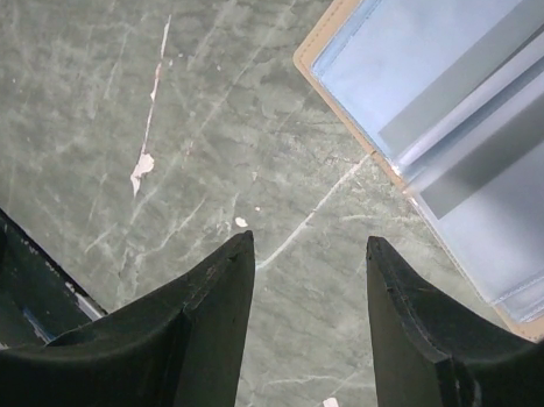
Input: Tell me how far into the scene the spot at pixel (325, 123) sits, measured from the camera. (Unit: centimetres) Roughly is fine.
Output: Maybe 23 centimetres.
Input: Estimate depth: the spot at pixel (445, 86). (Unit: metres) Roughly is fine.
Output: Somewhere near 0.18 metres.
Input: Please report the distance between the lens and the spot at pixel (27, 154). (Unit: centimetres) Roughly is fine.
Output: Maybe 41 centimetres.
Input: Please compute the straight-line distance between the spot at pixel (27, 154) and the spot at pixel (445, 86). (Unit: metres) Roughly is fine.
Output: Close to 0.34 metres.
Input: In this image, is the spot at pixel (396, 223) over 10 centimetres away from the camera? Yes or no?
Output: Yes
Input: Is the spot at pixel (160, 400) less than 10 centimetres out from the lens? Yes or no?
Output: Yes
